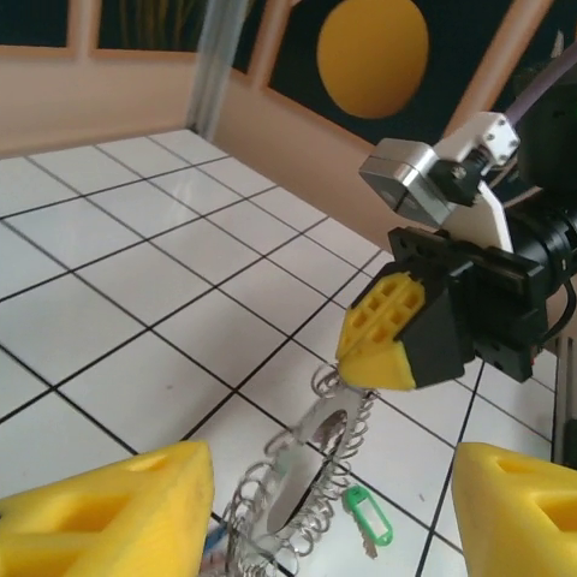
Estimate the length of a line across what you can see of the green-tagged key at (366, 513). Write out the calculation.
Actual span ≈ 4.8 cm
Edge pixels: (351, 489), (387, 545)
Span in pixels = √((387 − 351)² + (545 − 489)²) = 67 px
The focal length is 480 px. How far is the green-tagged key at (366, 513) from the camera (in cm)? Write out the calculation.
Depth = focal length × actual span / span in pixels = 480 × 4.8 / 67 = 34.4 cm
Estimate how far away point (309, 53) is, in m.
0.76
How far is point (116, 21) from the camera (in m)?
0.63
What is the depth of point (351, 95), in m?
0.75
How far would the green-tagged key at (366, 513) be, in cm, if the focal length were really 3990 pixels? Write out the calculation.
Depth = focal length × actual span / span in pixels = 3990 × 4.8 / 67 = 285.9 cm
